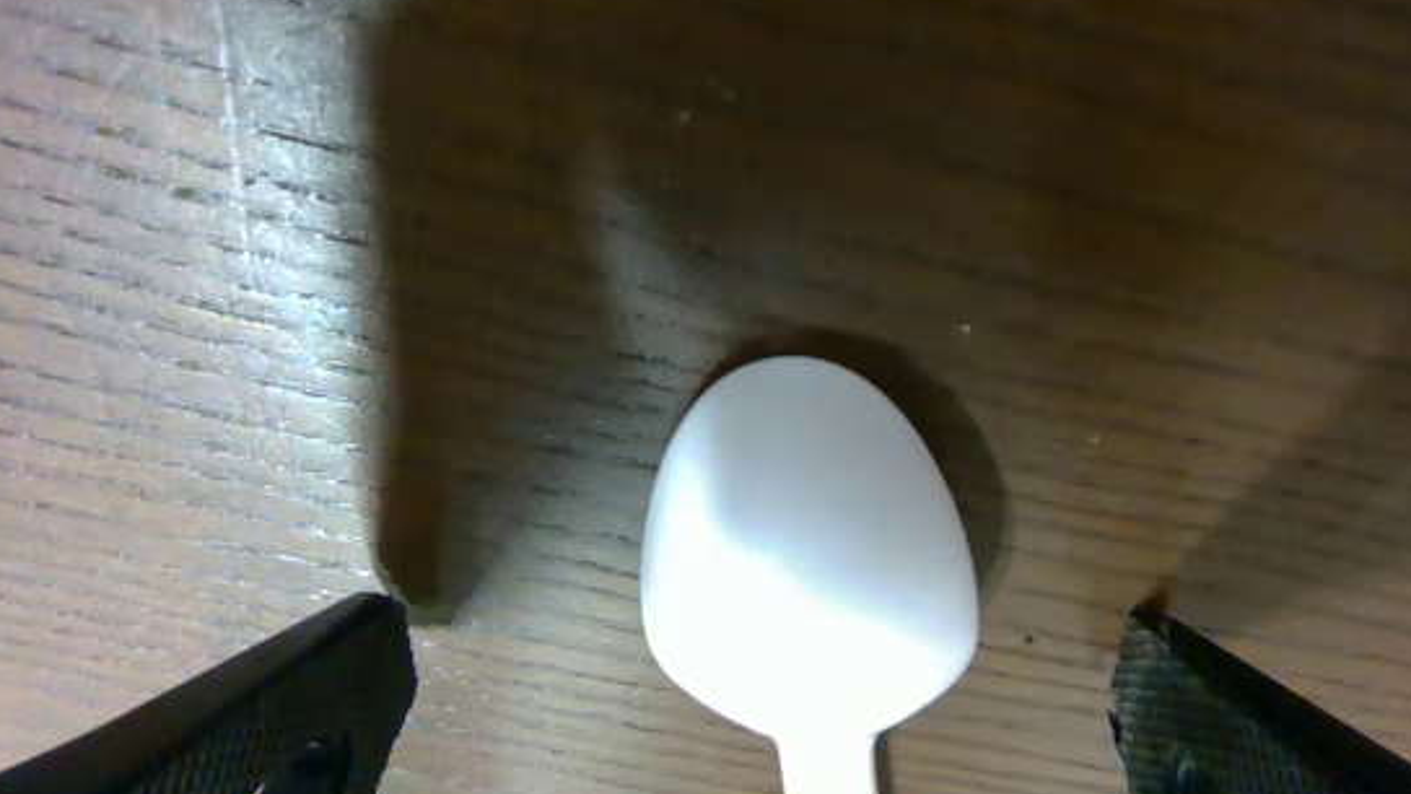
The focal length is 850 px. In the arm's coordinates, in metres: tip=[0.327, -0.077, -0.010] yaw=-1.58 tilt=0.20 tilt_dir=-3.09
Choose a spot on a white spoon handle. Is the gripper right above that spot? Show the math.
White spoon handle: at (828, 769)
Spot straight below the gripper: (752, 671)
Gap right in the picture: about 0.010 m
Gap up in the picture: about -0.025 m
Picture right, in the arm's axes = (cos(yaw), sin(yaw)) = (cos(-1.58), sin(-1.58)) = (-0.009, -1.000)
Picture up, in the arm's axes = (-sin(yaw), cos(yaw)) = (1.000, -0.009)
Move = gap right * picture right + gap up * picture up = 0.010 * (-0.009, -1.000) + (-0.025) * (1.000, -0.009) = (-0.025, -0.010) m
Goal = tip + move = (0.327, -0.077) + (-0.025, -0.010) = (0.302, -0.087) m
Length of the move = sqrt((-0.025)^2 + (-0.010)^2) = 0.027 m
Lined up (within 0.02 m)? 0.027 >= 0.02, so no
